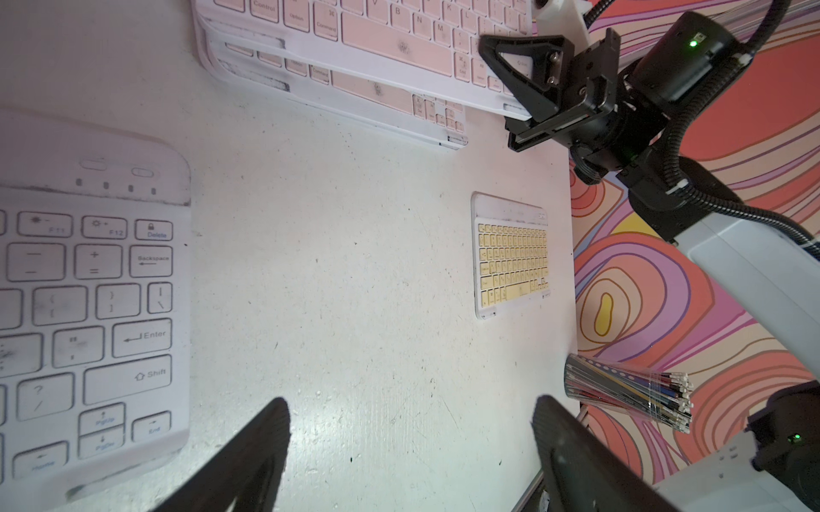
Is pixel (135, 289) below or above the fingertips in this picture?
Above
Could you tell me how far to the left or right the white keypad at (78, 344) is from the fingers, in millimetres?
Left by 146 millimetres
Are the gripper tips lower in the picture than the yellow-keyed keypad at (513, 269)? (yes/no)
Yes
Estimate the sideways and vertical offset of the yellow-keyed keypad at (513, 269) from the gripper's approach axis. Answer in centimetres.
Right by 15.3 centimetres; down by 12.5 centimetres
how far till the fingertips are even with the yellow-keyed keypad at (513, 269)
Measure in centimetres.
About 30.5 centimetres
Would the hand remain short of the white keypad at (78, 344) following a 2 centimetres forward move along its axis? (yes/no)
Yes
